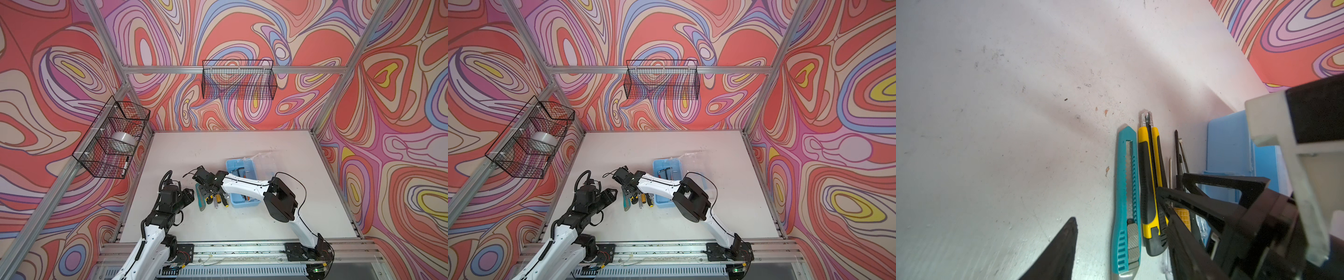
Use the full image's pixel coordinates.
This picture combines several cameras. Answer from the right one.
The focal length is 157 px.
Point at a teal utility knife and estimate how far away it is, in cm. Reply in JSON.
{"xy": [1126, 194], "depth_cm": 17.9}
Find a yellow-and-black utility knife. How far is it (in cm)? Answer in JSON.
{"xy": [1148, 181], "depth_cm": 18.7}
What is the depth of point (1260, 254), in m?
0.099
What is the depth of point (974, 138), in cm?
12.1
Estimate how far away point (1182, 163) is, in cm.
24.9
